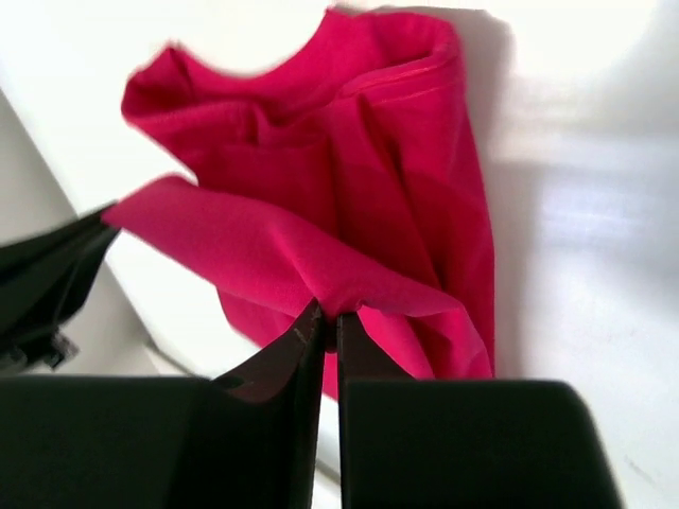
The distance between the camera and the point at (293, 92) comes out to 21 cm.
Depth-wise, of the point at (190, 21) and the red t-shirt near (350, 170), the nearer is the red t-shirt near (350, 170).
In this image, the depth of the point at (162, 47) is roughly 27 cm.
The z-distance from the camera to the point at (550, 304) is 18 cm.
Weighing the point at (553, 366) against the point at (641, 64) for camera distance, the nearer is the point at (641, 64).
